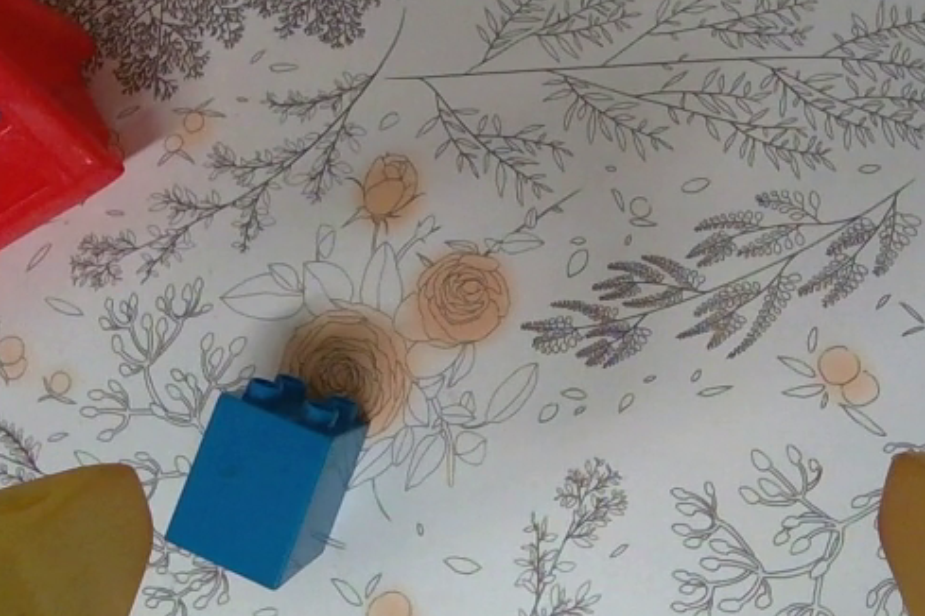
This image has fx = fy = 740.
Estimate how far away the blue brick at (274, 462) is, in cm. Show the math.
Real span: about 4.9 cm
Edge pixels: (231, 571), (306, 385)
Span in the image = sqrt((306 - 231)^2 + (571 - 385)^2) = 201 px
Distance from the camera = focal length * real span / span in the image = 740 * 4.9 / 201 = 18.0 cm
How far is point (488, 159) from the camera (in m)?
0.22
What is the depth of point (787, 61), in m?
0.21
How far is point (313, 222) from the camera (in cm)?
22.1
